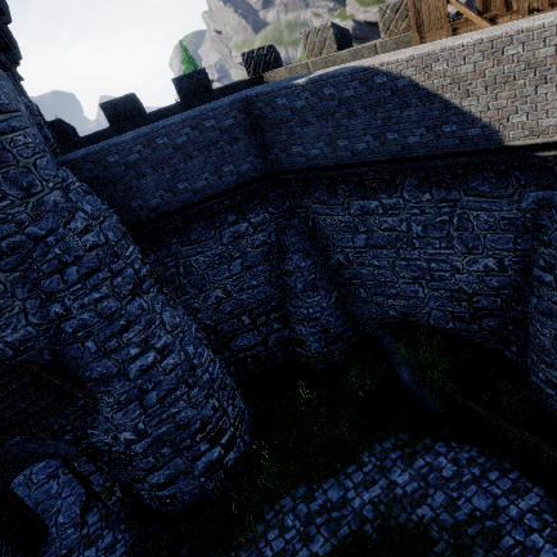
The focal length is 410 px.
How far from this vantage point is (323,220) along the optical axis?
14143 mm

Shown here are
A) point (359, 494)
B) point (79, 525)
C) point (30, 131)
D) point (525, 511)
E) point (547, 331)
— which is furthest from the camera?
point (79, 525)

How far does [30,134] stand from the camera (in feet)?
31.8

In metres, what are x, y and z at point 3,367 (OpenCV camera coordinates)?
(-7.03, 2.17, 11.27)

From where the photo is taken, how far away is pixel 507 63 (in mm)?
8153

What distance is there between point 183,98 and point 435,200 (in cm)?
1037

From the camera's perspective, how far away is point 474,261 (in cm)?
1220

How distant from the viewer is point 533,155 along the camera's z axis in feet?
30.0

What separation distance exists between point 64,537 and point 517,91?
18271mm

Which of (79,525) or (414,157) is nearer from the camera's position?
(414,157)

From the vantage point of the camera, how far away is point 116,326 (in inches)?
454

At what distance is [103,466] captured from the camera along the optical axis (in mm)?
13736

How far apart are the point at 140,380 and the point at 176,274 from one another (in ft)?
13.2

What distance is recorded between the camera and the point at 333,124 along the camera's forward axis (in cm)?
1111

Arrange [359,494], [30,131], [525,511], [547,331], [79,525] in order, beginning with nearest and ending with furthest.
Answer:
[30,131]
[525,511]
[547,331]
[359,494]
[79,525]

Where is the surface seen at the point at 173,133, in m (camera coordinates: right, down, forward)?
(-3.16, -4.43, 12.05)

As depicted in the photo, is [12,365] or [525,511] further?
[12,365]

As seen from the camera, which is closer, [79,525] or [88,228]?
[88,228]

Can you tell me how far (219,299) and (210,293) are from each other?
411 millimetres

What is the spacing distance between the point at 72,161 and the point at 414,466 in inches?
521

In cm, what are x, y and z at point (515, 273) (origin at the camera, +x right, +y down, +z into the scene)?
(690, -21, 1177)

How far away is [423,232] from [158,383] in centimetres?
903

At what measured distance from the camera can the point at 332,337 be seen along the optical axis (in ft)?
52.0
